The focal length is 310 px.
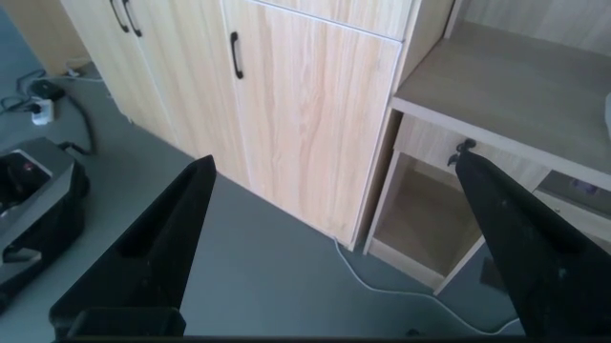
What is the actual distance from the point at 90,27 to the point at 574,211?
1.43m

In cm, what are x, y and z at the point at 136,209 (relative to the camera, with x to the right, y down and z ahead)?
(-64.3, 11.2, 118.5)

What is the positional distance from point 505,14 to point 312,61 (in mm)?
520

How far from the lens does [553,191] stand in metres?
0.57

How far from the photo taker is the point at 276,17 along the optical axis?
24.68 inches

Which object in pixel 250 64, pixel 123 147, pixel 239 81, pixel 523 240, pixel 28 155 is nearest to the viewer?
pixel 523 240

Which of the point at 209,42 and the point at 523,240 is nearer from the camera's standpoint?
the point at 523,240

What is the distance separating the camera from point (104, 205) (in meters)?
1.20

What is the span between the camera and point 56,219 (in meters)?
1.01

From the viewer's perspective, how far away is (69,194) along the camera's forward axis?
3.357 feet

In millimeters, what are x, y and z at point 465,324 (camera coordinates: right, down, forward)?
(487, 440, 943)

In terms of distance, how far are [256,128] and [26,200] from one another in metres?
0.83

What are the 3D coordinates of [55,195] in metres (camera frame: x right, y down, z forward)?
(-0.806, 0.051, 0.997)

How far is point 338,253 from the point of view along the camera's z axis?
1.08 m

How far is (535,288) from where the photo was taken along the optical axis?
0.280 feet

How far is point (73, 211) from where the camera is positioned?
106.0 centimetres

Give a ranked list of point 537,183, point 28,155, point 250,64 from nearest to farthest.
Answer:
point 537,183, point 250,64, point 28,155

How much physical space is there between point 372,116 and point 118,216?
1028mm

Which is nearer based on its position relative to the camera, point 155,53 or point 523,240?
point 523,240

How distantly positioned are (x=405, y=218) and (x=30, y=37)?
6.193 feet

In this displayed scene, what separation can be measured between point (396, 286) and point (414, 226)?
205 millimetres

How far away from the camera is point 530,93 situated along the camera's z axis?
618mm

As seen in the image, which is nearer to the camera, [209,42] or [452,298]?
[209,42]
